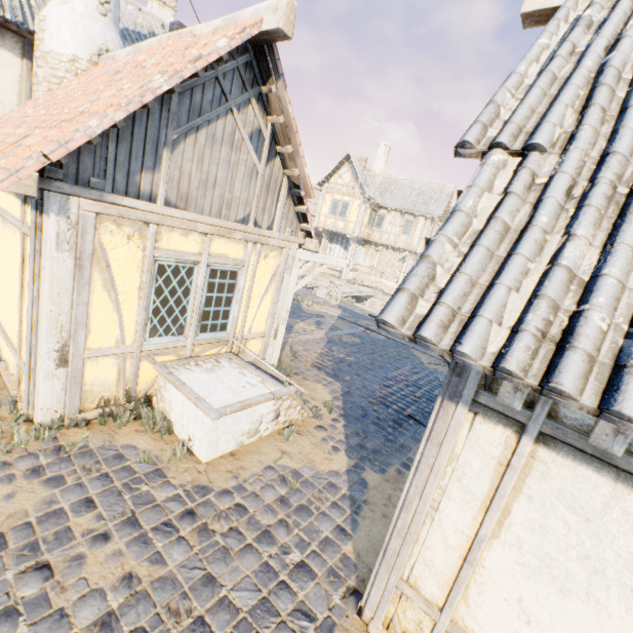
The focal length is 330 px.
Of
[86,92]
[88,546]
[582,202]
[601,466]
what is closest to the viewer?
[582,202]

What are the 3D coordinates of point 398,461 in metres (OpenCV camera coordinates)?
(1.39, 2.45, 5.55)

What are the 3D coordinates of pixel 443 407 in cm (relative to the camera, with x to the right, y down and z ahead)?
(97, 70, 251)

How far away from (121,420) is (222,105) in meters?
4.66

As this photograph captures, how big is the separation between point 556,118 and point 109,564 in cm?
479

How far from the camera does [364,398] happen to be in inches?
297

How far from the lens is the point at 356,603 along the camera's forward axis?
316cm

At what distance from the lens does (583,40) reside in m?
2.33

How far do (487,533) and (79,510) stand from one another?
12.6 ft

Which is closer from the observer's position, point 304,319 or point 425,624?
point 425,624

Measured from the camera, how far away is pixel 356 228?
26.6m

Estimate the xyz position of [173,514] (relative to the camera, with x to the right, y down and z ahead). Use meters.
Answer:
(-1.56, 2.17, 3.58)

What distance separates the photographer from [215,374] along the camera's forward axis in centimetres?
528

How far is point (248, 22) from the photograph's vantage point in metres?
4.28

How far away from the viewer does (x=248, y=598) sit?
2970 millimetres

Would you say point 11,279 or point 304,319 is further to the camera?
point 304,319

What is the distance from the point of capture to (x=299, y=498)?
424 cm

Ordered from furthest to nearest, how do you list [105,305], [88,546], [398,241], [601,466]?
[398,241]
[105,305]
[88,546]
[601,466]

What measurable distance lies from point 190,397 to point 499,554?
12.4 feet

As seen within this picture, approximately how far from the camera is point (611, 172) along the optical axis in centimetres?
162

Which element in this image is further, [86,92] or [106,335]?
[86,92]

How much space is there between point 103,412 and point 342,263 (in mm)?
5274

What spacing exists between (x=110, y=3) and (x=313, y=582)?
449 inches
